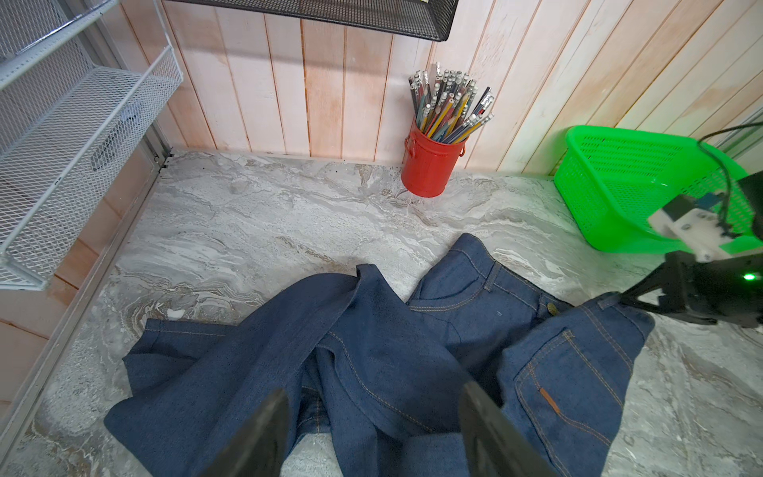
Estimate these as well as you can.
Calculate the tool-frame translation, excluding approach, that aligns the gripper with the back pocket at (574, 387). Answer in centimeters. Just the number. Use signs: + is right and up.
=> [26.3, -21.8]
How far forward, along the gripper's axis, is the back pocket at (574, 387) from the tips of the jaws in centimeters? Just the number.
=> 16.7
